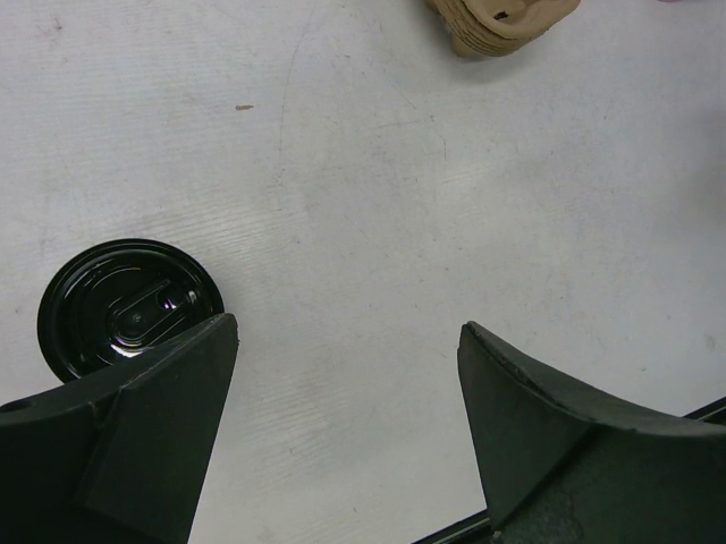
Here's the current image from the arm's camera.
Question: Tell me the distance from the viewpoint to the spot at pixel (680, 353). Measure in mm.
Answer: 417

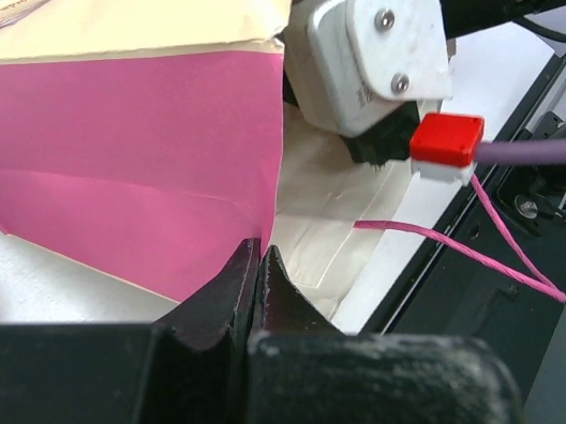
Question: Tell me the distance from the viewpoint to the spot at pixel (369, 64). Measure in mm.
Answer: 115

